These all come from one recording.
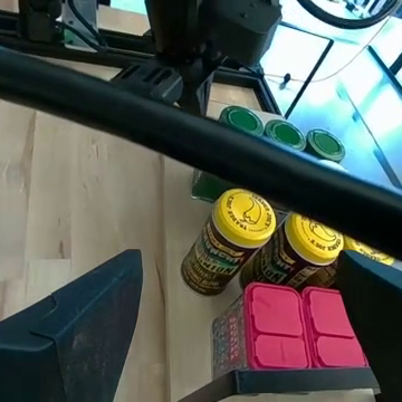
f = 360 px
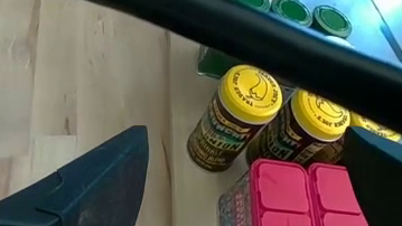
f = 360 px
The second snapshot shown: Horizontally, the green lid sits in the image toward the right.
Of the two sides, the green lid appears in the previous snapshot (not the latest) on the right.
